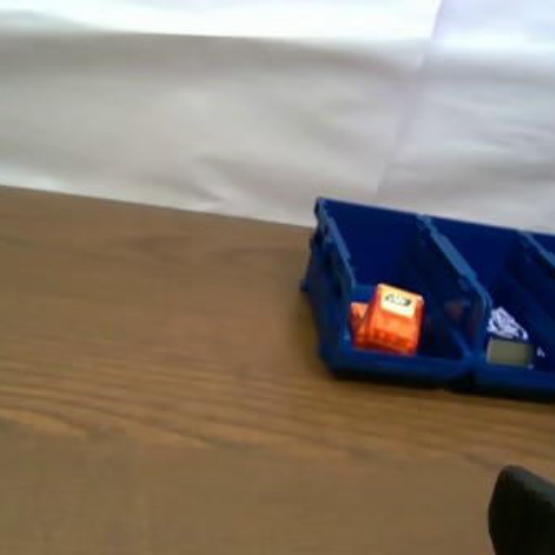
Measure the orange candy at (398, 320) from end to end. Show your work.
Actual size ≈ 4.0 cm
Edges: (365, 314), (420, 325)
Apparent size = √((420 - 365)² + (325 - 314)²) = 56 px
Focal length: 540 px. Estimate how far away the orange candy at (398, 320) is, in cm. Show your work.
Depth = focal length · actual size / apparent size = 540 · 4.0 / 56 = 38.6 cm
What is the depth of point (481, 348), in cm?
37.3
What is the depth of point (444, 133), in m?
0.57
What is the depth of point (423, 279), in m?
0.45
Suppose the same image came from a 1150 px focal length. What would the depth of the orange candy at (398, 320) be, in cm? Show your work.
Depth = focal length · actual size / apparent size = 1150 · 4.0 / 56 = 82.1 cm
